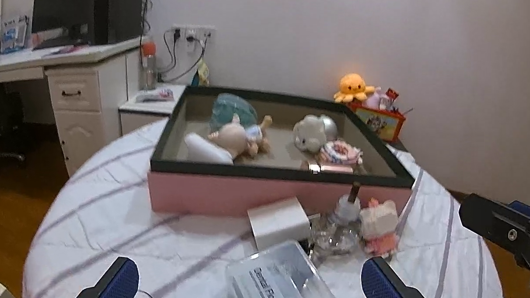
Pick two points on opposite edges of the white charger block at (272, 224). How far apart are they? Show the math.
True size ≈ 4.8 cm
Endpoints: (252, 230), (306, 216)
Size in pixels = √((306 - 252)² + (230 - 216)²) = 56 px
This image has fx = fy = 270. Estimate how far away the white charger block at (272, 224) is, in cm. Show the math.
Depth = focal length × true size / size in pixels = 270 × 4.8 / 56 = 23.1 cm
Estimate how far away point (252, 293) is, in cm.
15.8
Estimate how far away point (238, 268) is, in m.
0.170
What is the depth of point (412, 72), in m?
1.241
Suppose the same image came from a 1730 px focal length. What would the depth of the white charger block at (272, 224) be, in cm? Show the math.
Depth = focal length × true size / size in pixels = 1730 × 4.8 / 56 = 148.3 cm
